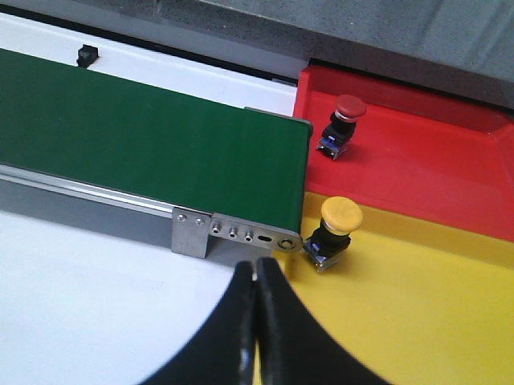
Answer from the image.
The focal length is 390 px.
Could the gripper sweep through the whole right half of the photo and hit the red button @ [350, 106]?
Yes
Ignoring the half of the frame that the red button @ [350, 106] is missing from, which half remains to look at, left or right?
Right
